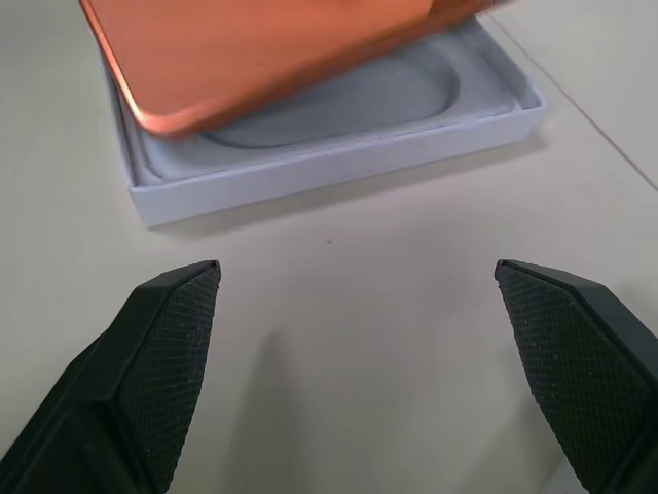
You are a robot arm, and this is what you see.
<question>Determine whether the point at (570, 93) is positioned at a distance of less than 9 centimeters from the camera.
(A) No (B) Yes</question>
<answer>A</answer>
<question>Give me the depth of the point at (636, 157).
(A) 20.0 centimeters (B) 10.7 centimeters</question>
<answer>A</answer>
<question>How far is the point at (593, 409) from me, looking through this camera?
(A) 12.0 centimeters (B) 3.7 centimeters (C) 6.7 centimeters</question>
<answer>C</answer>
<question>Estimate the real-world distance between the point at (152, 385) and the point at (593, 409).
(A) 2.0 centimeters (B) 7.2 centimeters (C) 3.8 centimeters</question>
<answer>B</answer>
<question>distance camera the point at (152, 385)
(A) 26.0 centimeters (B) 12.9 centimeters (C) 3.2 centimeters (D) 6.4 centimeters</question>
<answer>D</answer>
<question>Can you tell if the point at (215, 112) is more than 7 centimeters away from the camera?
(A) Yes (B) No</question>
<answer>A</answer>
